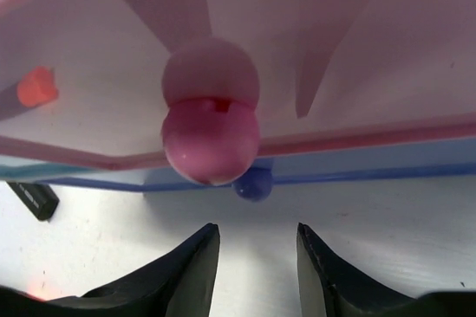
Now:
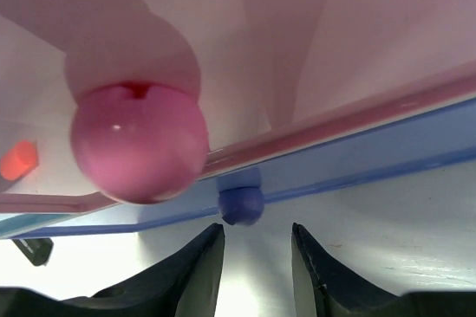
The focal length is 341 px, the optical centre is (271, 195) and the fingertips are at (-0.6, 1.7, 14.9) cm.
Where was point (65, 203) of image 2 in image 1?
[99, 161]
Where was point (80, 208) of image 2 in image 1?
[112, 167]
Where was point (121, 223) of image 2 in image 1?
[131, 183]
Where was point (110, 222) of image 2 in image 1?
[125, 180]
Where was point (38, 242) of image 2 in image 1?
[42, 194]
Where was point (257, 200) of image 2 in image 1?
[267, 182]
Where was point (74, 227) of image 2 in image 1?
[90, 180]
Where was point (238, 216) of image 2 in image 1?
[248, 194]
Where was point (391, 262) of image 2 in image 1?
[376, 252]
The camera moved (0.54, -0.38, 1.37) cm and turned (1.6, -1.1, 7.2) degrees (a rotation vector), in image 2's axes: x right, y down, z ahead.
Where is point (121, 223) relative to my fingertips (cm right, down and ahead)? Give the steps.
Same point in image 1: (131, 183)
Lens distortion: small
Without the rotation = (131, 183) rotated by (-1.6, 1.1, -7.2) degrees = (139, 210)
Disparity in x = 139 - 121 = 18 px
Pixels from centre = 139 - 271 = -132 px
Depth = (focal length * move right - pixels from centre * move ahead) / disparity = (341 * 0.54 - (-132) * 1.37) / 18 = (184.14 - (-180.84)) / 18 = 364.98 / 18 = 20.3 cm
Right of the camera = (x - centre x) * depth / focal length = (121 - 271) * 20.3 / 341 = -8.9 cm
Down from the camera = (y - centre y) * depth / focal length = (223 - 195) * 20.3 / 341 = 1.7 cm
From the fingertips = (right, down, depth) - fingertips = (-8.9, 1.7, 20.3) - (-0.6, 1.7, 14.9) = (-8.3, 0.0, 5.4) cm
Between the fingers? no
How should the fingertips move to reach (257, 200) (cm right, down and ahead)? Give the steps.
Same point in image 1: (267, 182)
Lens distortion: small, but the parallax is too slight for a reliable depth
Estimated depth ~ 14.4 cm
Right of the camera = (x - centre x) * depth / focal length = (257 - 271) * 14.4 / 341 = -0.6 cm
Down from the camera = (y - centre y) * depth / focal length = (200 - 195) * 14.4 / 341 = 0.2 cm
From the fingertips = (right, down, depth) - fingertips = (-0.6, 0.2, 14.4) - (-0.6, 1.7, 14.9) = (0.0, -1.5, -0.5) cm
Between the fingers? maybe
